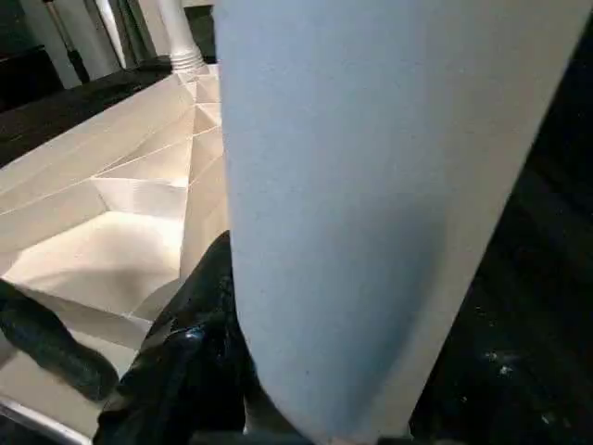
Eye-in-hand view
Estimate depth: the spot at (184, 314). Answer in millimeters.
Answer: It's roughly 70 mm from the lens.
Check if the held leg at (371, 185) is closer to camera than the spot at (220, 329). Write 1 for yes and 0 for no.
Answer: 1
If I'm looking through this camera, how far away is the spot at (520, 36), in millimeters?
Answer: It's 40 mm away.
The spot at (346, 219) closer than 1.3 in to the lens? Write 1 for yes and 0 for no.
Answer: 0
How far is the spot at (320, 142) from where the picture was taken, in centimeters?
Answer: The spot at (320, 142) sits about 4.6 cm away.
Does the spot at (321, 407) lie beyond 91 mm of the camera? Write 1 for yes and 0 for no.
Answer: 0
